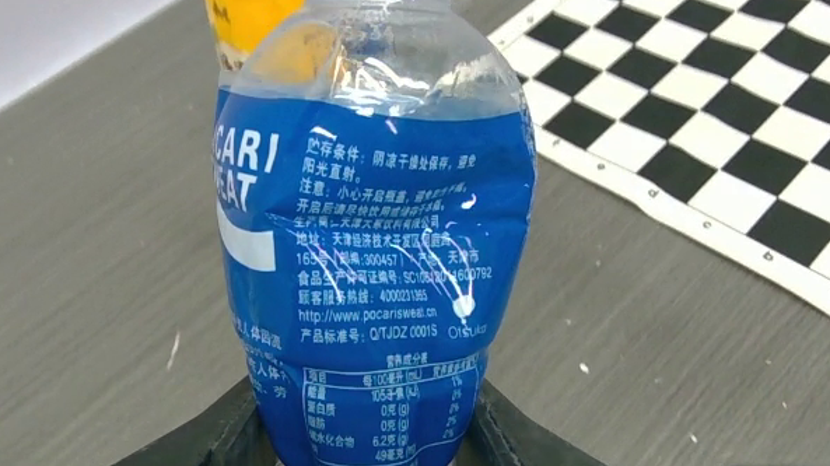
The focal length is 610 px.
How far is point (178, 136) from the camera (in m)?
0.476
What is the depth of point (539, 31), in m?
0.474
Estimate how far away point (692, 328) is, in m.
0.330
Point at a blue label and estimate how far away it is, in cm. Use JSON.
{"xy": [375, 202], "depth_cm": 9.2}
